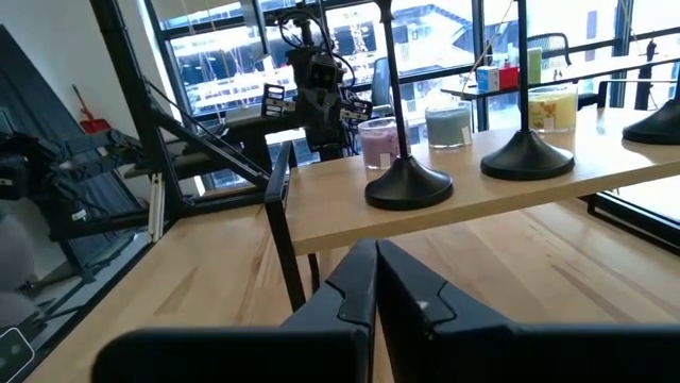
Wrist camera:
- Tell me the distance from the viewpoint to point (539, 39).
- Approximately 3.14 meters.
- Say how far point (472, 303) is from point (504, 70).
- roughly 2.52 meters
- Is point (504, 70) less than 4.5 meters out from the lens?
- yep
